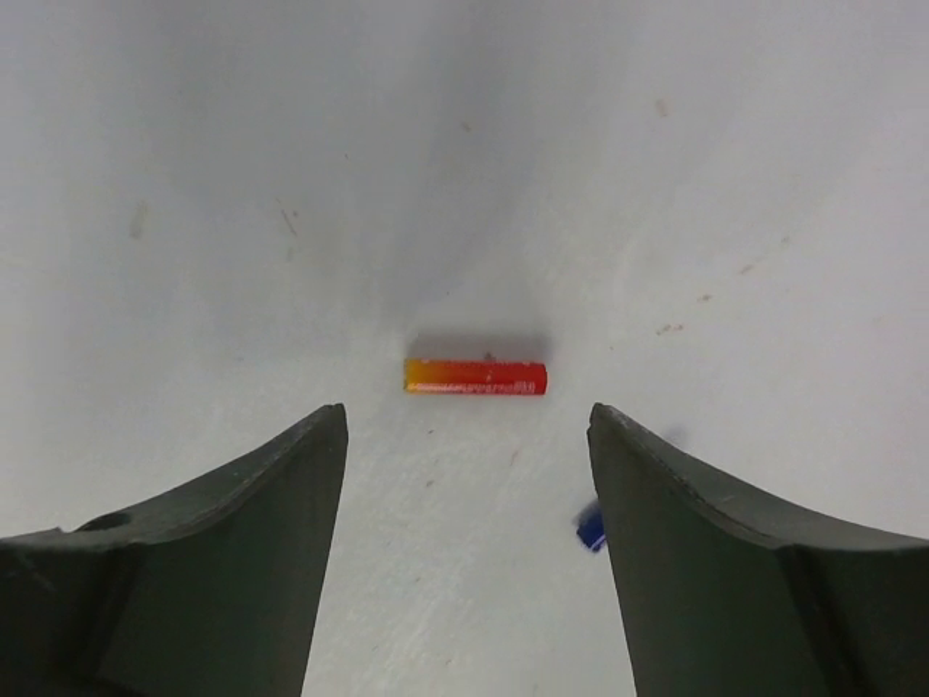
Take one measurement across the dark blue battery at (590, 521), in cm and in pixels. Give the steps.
Real span ≈ 1.6 cm
Endpoints: (590, 503), (590, 551)
Span in pixels = 551 - 503 = 48 px
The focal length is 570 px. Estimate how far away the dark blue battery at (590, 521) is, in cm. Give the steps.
Distance = focal length · real span / span in pixels = 570 · 1.6 / 48 = 19.0 cm
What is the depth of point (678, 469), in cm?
9.7
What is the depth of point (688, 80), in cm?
15.6
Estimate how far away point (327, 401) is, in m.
0.176
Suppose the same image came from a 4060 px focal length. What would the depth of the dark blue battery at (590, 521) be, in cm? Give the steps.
Distance = focal length · real span / span in pixels = 4060 · 1.6 / 48 = 135.3 cm
